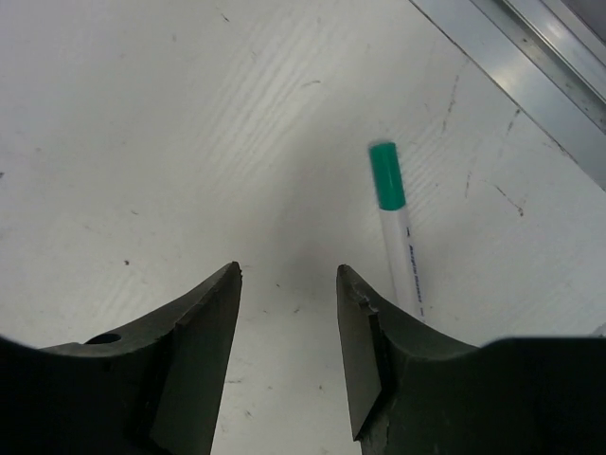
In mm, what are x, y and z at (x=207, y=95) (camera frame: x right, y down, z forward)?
(-45, -65, 175)

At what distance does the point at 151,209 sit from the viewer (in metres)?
0.195

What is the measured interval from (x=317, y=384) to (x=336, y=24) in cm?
19.3

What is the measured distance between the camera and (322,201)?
0.187 meters

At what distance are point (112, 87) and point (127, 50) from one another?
0.019 metres

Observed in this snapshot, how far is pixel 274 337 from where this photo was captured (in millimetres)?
215

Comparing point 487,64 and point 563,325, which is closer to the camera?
point 487,64

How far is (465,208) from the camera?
0.184 meters

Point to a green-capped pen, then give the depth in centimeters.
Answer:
[400,237], 18.8 centimeters

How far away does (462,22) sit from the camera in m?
0.160

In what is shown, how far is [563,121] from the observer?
17.0cm

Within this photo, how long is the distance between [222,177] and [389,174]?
0.082 m

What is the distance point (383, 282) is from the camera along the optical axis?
19.9cm

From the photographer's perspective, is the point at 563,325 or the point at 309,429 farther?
the point at 309,429

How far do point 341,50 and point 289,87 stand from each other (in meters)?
0.028

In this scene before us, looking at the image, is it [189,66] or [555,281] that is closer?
[189,66]

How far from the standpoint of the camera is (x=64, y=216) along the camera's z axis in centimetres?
20.0

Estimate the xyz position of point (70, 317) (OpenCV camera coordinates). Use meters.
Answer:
(-0.140, 0.050, 0.221)
